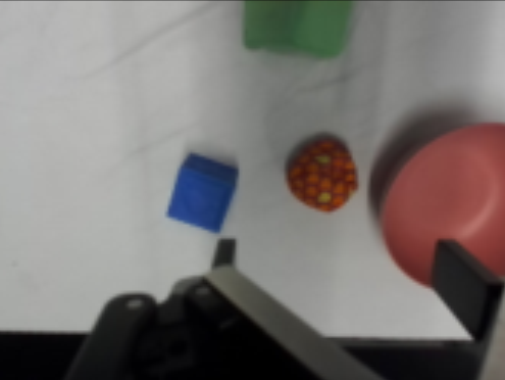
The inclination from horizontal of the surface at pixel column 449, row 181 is 1°.
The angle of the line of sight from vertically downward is 19°.
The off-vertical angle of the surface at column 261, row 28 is 50°.
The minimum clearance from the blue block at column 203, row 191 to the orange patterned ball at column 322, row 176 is 5.3 centimeters.
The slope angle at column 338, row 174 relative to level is 40°.
